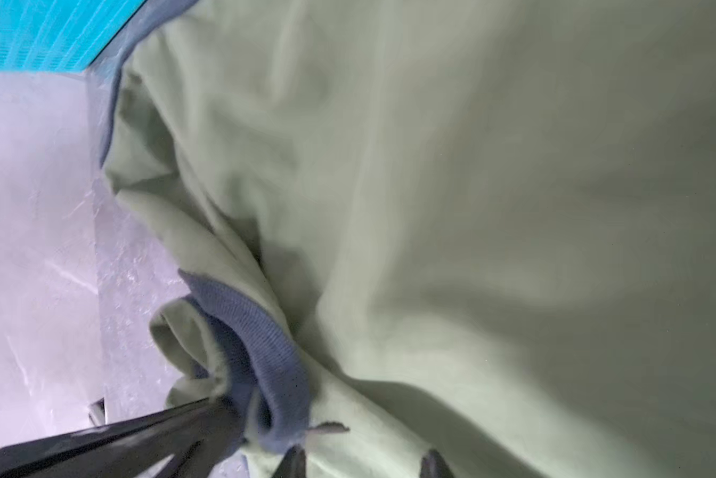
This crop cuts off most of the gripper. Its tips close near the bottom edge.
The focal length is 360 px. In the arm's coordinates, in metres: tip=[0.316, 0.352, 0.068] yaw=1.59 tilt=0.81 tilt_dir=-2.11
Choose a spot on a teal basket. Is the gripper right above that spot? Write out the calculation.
Teal basket: at (39, 0)
Where the gripper would land: (446, 400)
Gap right in the picture ~ -0.273 m
Gap up in the picture ~ 0.204 m
Picture right, in the arm's axes = (cos(yaw), sin(yaw)) = (cos(1.59), sin(1.59)) = (-0.019, 1.000)
Picture up, in the arm's axes = (-sin(yaw), cos(yaw)) = (-1.000, -0.019)
Move = gap right * picture right + gap up * picture up = -0.273 * (-0.019, 1.000) + 0.204 * (-1.000, -0.019) = (-0.199, -0.277) m
Goal = tip + move = (0.316, 0.352) + (-0.199, -0.277) = (0.117, 0.075) m
Distance to move = sqrt((-0.199)**2 + (-0.277)**2) = 0.341 m
Lined up (within 0.02 m)? 0.341 >= 0.02, so no
